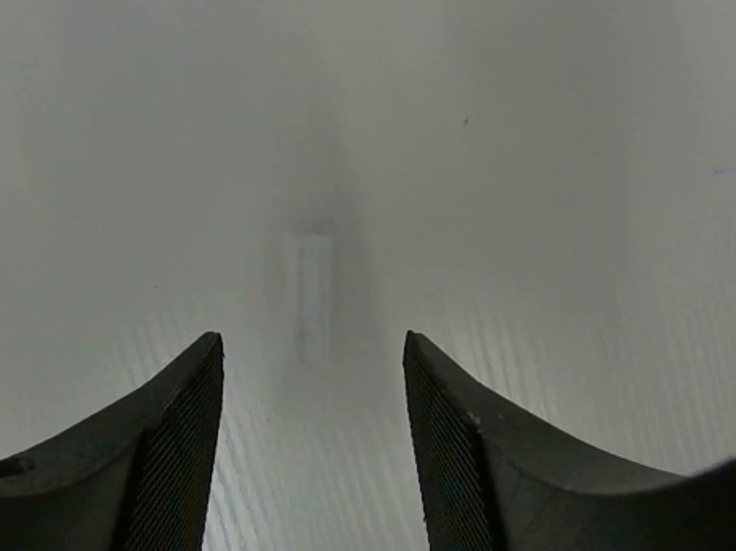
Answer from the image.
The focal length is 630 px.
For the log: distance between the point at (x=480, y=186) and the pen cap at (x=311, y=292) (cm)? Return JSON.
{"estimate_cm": 6.4}
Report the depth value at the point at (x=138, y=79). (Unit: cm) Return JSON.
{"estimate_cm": 19.8}
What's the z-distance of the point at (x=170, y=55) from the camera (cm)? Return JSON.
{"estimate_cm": 19.8}
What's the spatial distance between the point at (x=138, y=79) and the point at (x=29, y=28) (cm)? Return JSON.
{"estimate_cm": 4.1}
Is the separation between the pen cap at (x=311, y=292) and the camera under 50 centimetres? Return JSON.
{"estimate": true}
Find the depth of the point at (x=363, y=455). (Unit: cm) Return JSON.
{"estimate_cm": 20.4}
